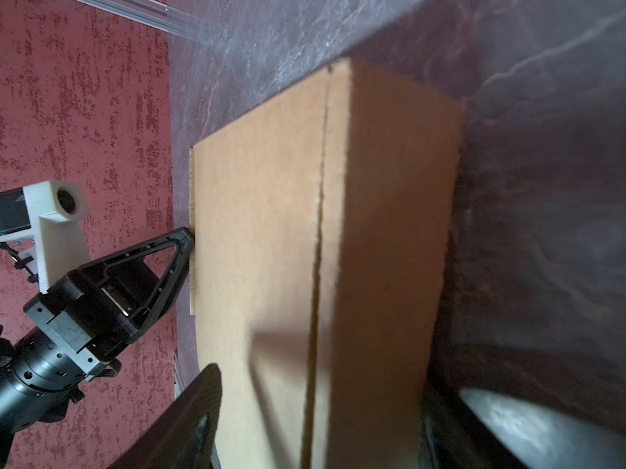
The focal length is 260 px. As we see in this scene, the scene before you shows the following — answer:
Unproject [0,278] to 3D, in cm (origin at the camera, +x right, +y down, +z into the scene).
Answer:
(-56.6, 7.5, 47.8)

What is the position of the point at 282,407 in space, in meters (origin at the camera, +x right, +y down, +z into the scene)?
(-0.009, 0.050, 0.083)

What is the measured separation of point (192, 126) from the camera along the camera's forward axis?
389 millimetres

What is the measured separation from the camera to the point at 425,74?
0.295 feet

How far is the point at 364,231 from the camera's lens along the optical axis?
0.062 meters

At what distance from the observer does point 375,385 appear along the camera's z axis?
72 millimetres

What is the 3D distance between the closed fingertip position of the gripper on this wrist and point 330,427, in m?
0.030

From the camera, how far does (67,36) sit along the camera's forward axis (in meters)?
0.508

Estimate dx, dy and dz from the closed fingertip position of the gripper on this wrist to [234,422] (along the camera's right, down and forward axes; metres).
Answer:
(-0.037, 0.039, 0.037)

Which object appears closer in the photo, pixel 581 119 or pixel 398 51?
pixel 581 119

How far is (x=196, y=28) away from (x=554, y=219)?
16.68 inches

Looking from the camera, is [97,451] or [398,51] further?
[97,451]

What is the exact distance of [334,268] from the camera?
0.200 feet

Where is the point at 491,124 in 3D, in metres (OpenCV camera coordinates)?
(0.051, -0.030, 0.075)

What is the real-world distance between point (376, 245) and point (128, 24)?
0.778m

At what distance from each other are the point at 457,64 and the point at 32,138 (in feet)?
2.347

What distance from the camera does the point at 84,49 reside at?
52.3 centimetres

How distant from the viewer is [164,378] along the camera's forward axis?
2.131 ft

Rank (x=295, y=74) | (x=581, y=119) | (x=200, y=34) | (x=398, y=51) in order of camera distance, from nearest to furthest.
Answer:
1. (x=581, y=119)
2. (x=398, y=51)
3. (x=295, y=74)
4. (x=200, y=34)

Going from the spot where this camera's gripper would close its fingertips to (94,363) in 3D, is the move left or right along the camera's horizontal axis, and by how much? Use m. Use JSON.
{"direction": "left", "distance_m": 0.153}

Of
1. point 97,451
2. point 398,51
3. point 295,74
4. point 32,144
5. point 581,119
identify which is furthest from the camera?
point 97,451

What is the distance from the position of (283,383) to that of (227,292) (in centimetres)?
6.8

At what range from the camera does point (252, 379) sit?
107 millimetres

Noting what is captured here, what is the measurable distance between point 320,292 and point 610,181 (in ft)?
0.222

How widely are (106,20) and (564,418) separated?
2.711 ft

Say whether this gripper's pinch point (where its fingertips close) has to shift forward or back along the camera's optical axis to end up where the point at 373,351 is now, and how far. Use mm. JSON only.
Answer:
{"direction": "back", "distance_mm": 26}

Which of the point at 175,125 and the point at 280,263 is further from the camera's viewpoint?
the point at 175,125
